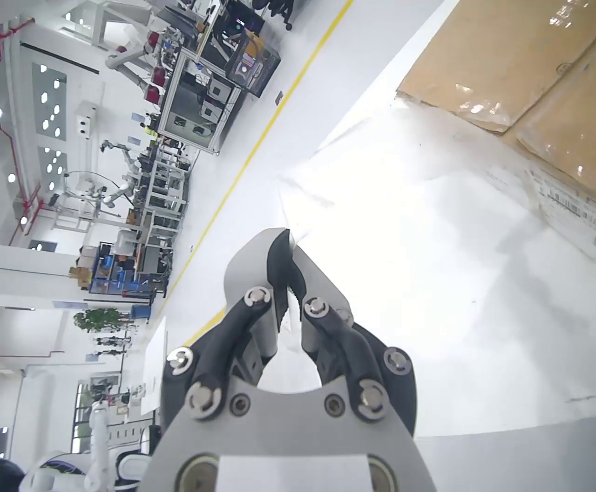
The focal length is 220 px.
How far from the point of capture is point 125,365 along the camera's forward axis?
18.419 ft

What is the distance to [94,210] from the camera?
4607mm

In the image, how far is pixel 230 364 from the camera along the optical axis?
0.229ft

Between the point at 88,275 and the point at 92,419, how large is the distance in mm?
5248

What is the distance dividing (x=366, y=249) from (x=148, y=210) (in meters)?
5.284

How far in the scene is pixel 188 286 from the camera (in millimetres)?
3470

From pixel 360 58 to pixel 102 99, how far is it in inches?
259.82

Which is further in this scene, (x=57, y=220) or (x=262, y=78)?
(x=57, y=220)

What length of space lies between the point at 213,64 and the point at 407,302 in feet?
10.799

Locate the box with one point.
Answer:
[489, 56]

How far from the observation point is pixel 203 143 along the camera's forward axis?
129.55 inches

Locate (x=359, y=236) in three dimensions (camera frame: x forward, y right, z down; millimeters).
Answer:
(417, 132, -20)

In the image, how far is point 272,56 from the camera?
7.389ft

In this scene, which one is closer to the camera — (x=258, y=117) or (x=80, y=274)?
(x=258, y=117)

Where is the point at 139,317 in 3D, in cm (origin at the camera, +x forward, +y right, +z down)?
(559.2, -387.2, 180.2)

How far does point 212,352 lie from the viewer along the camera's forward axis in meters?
0.070

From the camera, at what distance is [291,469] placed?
0.160ft

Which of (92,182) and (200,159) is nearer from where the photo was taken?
(200,159)
